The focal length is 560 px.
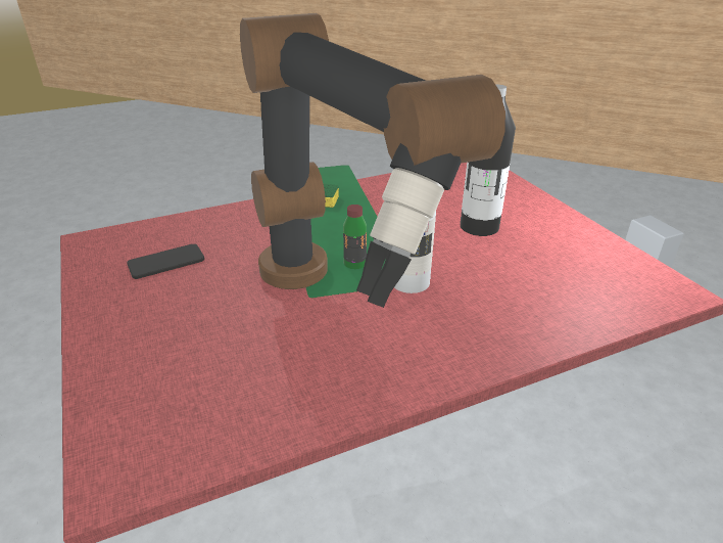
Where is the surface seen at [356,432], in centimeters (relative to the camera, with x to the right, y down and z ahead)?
(-0.7, 22.4, 78.0)

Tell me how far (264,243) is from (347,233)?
0.219m

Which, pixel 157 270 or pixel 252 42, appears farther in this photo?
pixel 157 270

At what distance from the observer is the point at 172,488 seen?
70.3 cm

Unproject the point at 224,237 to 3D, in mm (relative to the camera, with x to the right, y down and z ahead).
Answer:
(-302, -75, 1224)

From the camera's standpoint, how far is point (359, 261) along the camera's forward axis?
1.113 metres

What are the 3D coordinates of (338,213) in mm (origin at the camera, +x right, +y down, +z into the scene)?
(-54, -138, 1320)

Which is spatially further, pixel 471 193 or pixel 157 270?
pixel 471 193

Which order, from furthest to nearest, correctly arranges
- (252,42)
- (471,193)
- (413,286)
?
(471,193)
(413,286)
(252,42)

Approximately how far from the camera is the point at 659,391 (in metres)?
2.063

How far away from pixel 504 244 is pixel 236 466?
0.737 m

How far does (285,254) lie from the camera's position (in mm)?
1048

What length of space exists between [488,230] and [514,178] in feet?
1.075

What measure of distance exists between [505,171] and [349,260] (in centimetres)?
37.5

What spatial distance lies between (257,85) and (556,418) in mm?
1612

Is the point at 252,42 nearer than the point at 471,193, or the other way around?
the point at 252,42

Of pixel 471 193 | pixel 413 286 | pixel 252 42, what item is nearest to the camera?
pixel 252 42

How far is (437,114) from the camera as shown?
0.623 metres

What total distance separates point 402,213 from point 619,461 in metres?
1.550

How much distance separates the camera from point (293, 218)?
1003 millimetres

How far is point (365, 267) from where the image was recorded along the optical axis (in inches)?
28.60

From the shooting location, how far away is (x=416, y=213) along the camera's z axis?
653 millimetres

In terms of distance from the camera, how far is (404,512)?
1.648 meters
